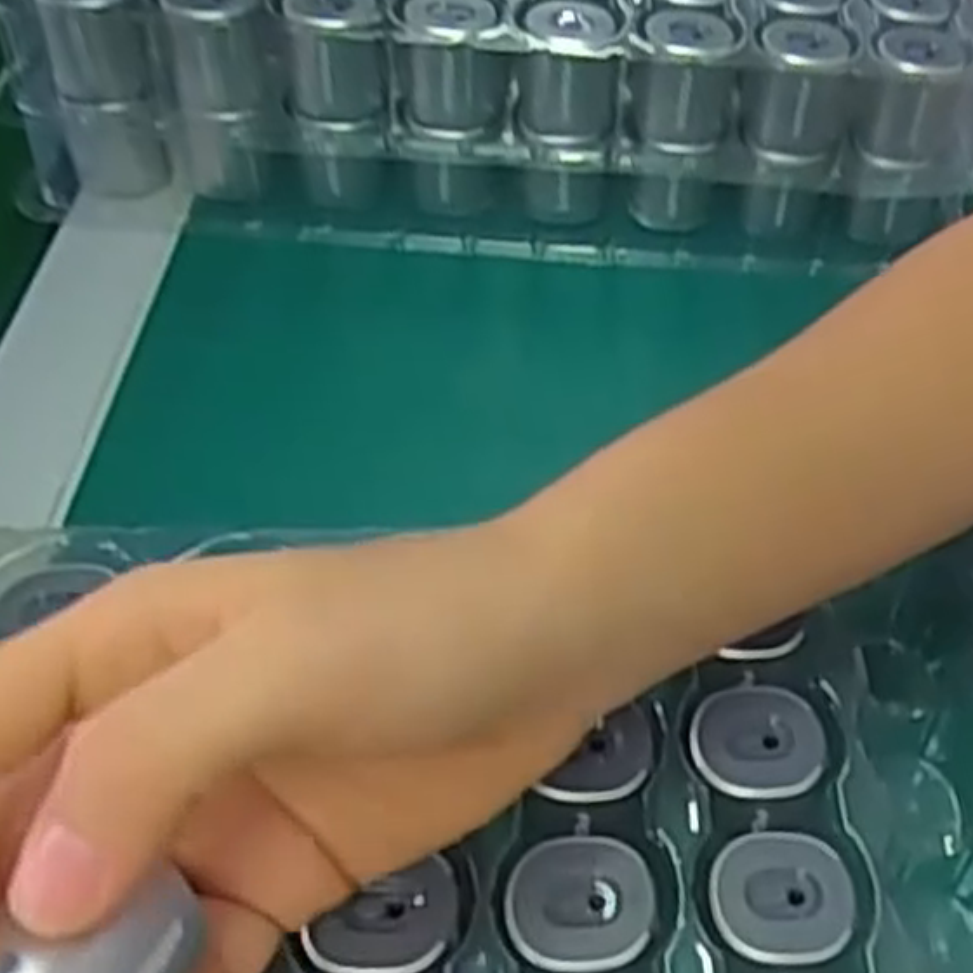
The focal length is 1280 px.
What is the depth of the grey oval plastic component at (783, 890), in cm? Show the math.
Endpoints: (708, 898), (856, 898)
Real span ~ 3.0 cm
Apparent span = 856 - 708 = 148 px
Distance = focal length * real span / apparent span = 1280 * 3.0 / 148 = 25.9 cm
